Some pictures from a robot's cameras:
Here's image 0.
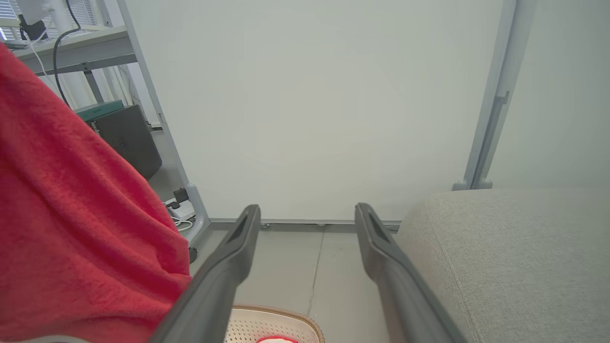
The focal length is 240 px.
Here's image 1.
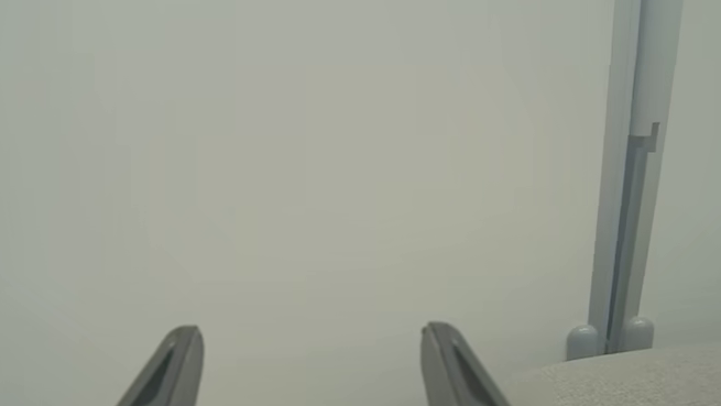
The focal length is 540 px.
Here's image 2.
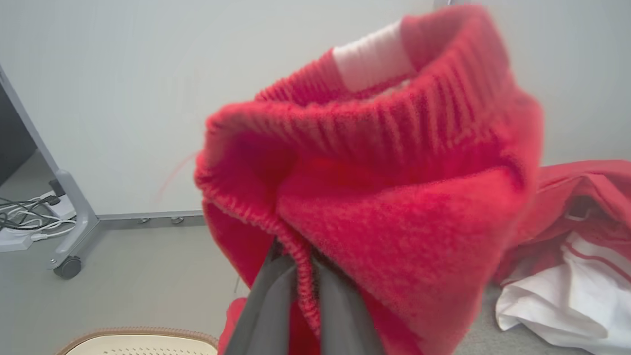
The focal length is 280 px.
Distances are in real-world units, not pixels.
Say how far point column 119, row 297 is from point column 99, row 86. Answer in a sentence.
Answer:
A string stretched from point column 119, row 297 to point column 99, row 86 would measure 516 millimeters.
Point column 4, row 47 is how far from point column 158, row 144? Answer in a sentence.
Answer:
As the crow flies, point column 158, row 144 to point column 4, row 47 is 368 millimeters.
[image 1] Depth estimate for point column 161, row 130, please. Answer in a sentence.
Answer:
Along the camera's viewing axis, point column 161, row 130 is 646 millimeters out.
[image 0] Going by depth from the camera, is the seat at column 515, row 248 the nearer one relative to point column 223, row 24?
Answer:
yes
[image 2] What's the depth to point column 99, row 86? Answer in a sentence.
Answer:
Point column 99, row 86 appears at a camera distance of 611 millimeters.
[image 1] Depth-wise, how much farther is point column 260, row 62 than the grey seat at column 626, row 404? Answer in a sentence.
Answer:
Along the optical axis, point column 260, row 62 is offset behind the grey seat at column 626, row 404 by 235 millimeters.
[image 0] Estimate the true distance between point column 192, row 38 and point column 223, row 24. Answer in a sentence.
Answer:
Going straight from point column 192, row 38 to point column 223, row 24 covers 100 millimeters.
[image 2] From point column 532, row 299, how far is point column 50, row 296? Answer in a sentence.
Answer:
The estimated distance from point column 50, row 296 to point column 532, row 299 is 989 millimeters.
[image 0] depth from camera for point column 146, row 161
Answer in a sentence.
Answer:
The depth of point column 146, row 161 is 1627 millimeters.
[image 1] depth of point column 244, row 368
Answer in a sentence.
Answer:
Looking through the camera, point column 244, row 368 is about 738 millimeters away.
